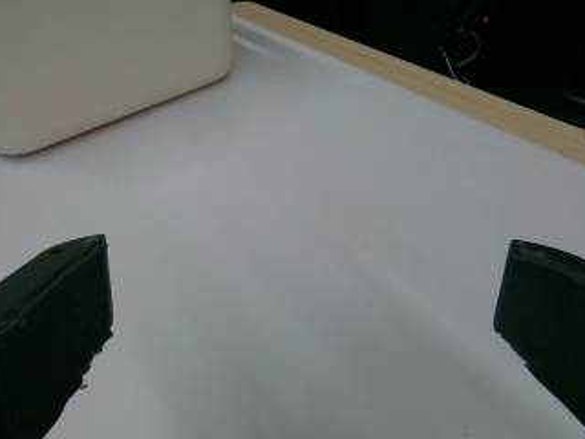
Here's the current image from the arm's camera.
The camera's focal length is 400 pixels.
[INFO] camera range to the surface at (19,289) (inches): 2.1
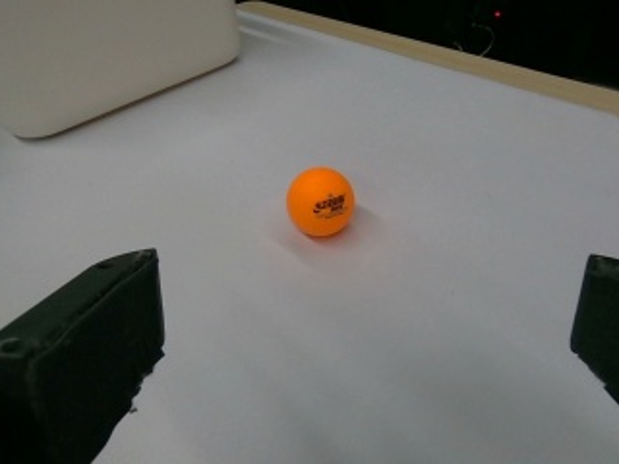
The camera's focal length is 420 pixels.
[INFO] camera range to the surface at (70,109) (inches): 14.1
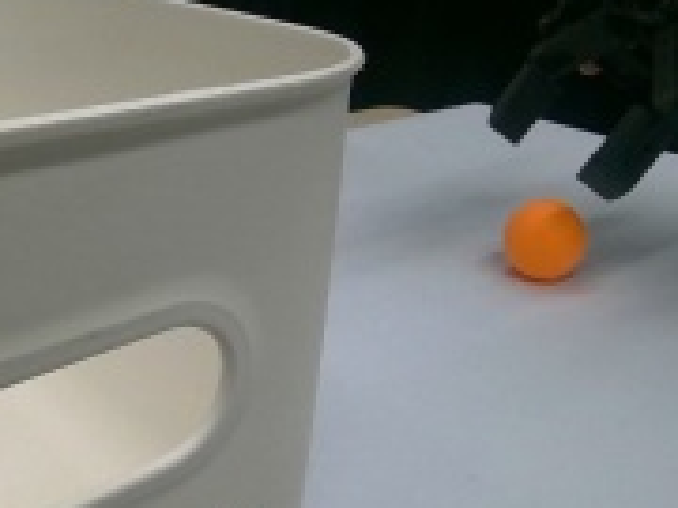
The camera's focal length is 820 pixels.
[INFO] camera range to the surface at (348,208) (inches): 20.1
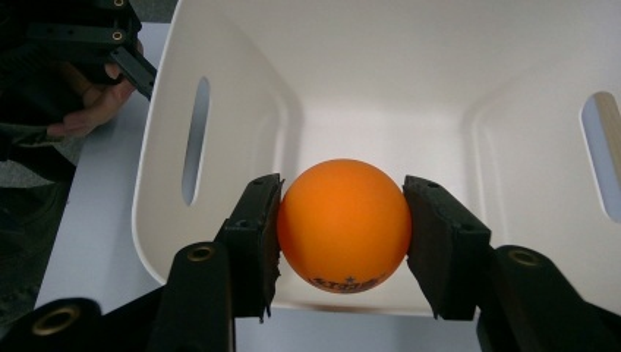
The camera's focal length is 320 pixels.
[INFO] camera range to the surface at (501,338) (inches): 2.4
